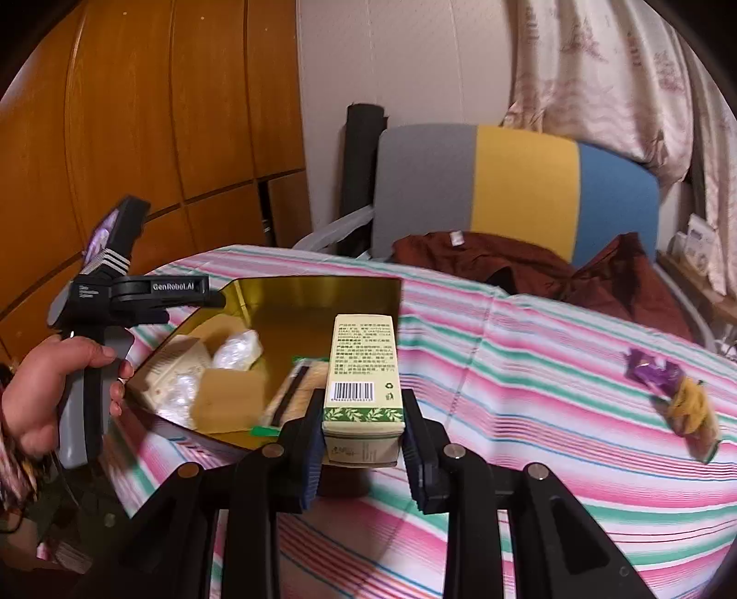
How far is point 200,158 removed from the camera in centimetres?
78.2

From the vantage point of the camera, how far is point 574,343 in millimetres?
316

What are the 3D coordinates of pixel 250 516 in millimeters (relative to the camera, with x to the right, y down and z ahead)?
(-26, 45, 51)

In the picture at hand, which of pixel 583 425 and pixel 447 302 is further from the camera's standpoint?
pixel 447 302

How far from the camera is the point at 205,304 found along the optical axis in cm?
23.5

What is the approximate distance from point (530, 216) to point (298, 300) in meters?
0.81

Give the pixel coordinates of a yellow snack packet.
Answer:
(682,401)

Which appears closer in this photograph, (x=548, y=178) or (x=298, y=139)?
(x=548, y=178)

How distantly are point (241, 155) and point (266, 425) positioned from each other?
3.755 feet

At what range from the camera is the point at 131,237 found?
0.16 m

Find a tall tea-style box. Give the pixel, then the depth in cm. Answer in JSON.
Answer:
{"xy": [362, 392], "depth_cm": 10.8}

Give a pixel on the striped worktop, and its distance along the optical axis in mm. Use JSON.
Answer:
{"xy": [530, 369], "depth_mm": 288}

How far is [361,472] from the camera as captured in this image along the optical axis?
0.541 feet

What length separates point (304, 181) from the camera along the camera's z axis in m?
1.36

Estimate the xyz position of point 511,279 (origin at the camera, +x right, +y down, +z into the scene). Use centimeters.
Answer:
(41.9, -11.7, 70.8)

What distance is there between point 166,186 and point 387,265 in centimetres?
79.6

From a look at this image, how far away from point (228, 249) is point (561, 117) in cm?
126.9

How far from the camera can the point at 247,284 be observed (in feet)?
1.43

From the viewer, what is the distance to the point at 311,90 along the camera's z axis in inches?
42.55

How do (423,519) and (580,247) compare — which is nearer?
(423,519)
